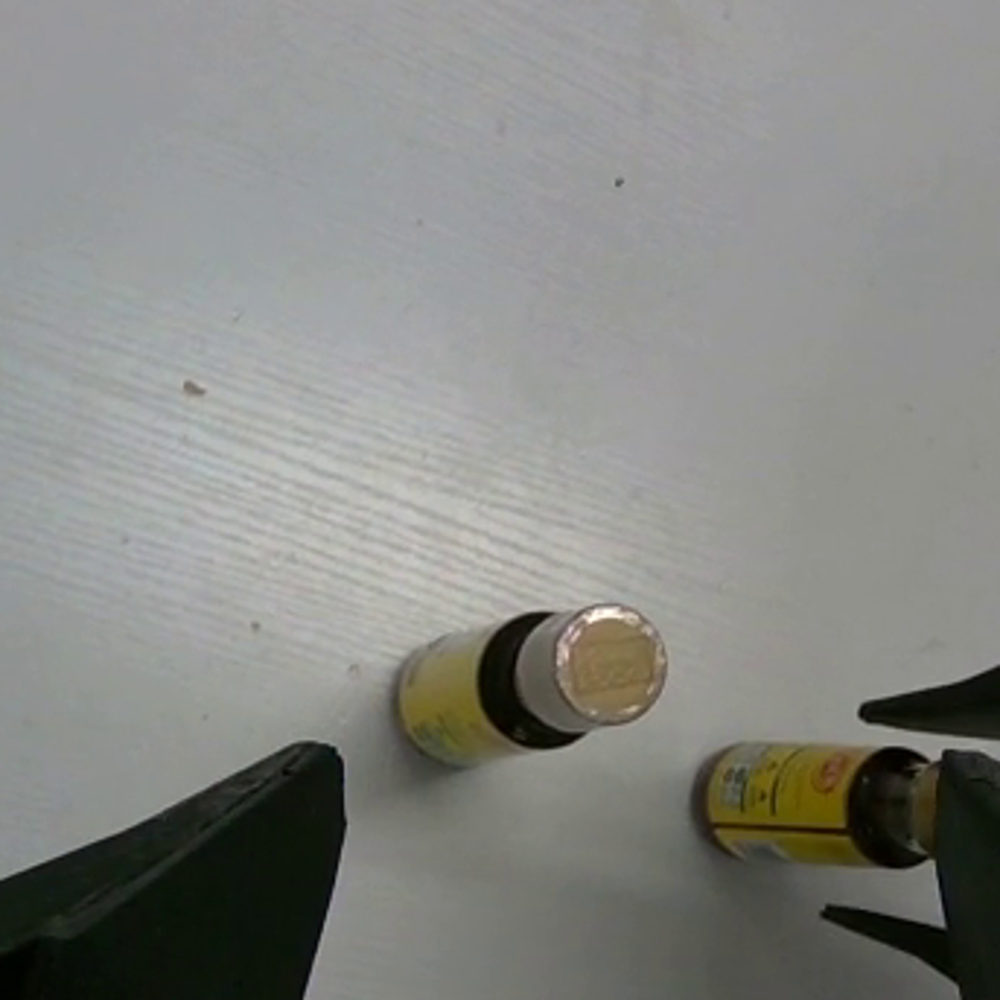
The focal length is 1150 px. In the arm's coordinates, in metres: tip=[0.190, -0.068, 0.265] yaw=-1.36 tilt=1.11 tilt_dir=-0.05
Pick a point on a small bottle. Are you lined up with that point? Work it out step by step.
Small bottle: pixel (517, 686)
Going straight down, the gripper lands at: (307, 799)
Error right in the picture ≈ 0.027 m
Error up in the picture ≈ 0.025 m
Picture right, in the arm's axes = (cos(yaw), sin(yaw)) = (cos(-1.36), sin(-1.36)) = (0.209, -0.978)
Picture up, in the arm's axes = (-sin(yaw), cos(yaw)) = (0.978, 0.209)
Move = error right × picture right + error up × picture up = 0.027 × (0.209, -0.978) + 0.025 × (0.978, 0.209) = (0.030, -0.021) m
Goal = tip + move = (0.190, -0.068) + (0.030, -0.021) = (0.220, -0.089) m
Distance to move = √(0.030² + (-0.021)²) = 0.037 m
Lined up (within 0.02 m)? 0.037 ≥ 0.02, so no
